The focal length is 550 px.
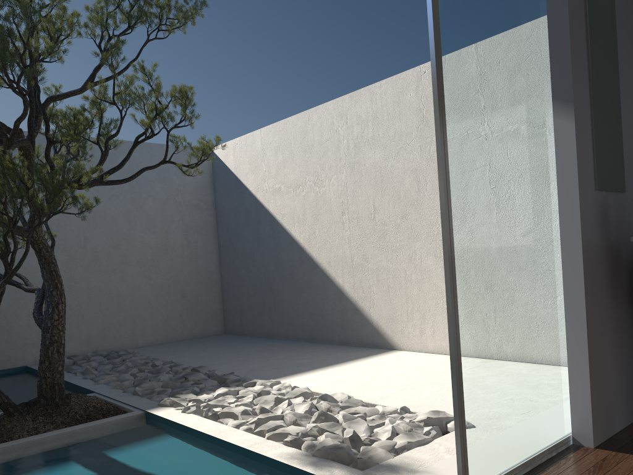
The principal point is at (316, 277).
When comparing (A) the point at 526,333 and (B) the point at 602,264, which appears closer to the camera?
(A) the point at 526,333

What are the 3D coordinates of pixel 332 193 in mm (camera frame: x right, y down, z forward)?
(186, -944, 6203)

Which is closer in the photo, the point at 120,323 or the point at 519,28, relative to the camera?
the point at 519,28

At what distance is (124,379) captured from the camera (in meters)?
5.01

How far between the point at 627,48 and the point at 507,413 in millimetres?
2127

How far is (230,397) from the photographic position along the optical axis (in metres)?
4.00

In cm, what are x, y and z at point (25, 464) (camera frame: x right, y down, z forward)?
(-164, 105, 308)

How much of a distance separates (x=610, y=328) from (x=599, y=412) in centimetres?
43

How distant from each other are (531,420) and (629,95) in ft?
6.14

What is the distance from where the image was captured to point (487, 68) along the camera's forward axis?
2.26 m

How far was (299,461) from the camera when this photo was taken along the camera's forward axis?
2.68m

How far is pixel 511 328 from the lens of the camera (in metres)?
2.33

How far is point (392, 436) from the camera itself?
2914 mm

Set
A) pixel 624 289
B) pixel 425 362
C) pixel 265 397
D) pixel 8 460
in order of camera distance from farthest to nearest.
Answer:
pixel 425 362 > pixel 265 397 > pixel 8 460 > pixel 624 289

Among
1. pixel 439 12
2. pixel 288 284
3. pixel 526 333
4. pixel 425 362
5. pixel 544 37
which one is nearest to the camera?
pixel 439 12

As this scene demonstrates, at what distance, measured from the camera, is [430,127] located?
5141mm

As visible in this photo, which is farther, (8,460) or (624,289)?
(8,460)

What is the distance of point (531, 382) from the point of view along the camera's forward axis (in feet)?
7.97

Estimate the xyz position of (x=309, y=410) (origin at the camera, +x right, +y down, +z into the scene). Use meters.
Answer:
(-0.05, 0.85, 3.48)

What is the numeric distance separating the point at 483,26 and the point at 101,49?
256 centimetres

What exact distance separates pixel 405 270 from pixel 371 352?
0.91 m

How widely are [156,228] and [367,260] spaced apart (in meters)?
3.23

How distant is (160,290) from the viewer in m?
7.51
